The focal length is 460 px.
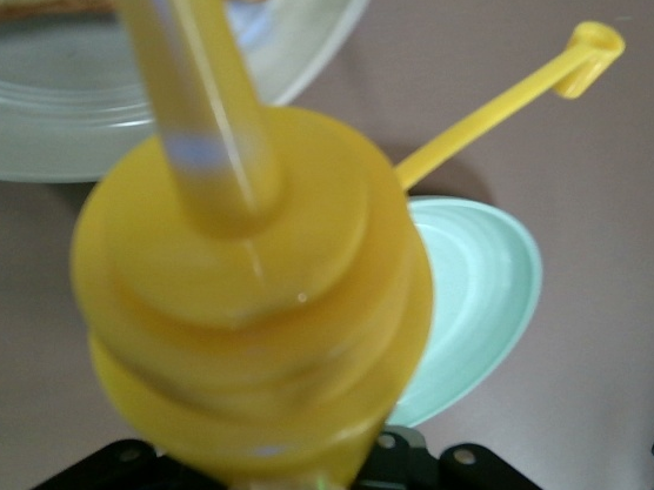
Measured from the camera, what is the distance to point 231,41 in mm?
68

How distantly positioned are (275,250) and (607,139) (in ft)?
0.886

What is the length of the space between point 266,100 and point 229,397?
0.377ft

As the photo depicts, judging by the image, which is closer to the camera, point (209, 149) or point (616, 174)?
point (209, 149)

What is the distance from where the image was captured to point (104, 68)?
157mm

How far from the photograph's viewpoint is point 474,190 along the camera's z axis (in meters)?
0.255

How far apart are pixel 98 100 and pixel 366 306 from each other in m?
0.133

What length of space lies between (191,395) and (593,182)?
294 millimetres

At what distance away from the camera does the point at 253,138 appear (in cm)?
7.1

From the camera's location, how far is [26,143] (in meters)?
0.151

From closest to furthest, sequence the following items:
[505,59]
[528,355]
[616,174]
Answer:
[505,59], [616,174], [528,355]

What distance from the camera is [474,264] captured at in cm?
27.9

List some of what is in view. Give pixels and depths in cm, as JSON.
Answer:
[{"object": "yellow sauce bottle", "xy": [253, 309], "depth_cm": 7.3}]

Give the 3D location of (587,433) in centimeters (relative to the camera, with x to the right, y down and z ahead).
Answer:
(32.7, 23.6, 55.6)

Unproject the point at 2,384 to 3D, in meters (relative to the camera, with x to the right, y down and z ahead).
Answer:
(-0.159, 0.069, 0.228)

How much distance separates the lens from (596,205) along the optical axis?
300mm

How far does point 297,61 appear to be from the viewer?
6.19 inches
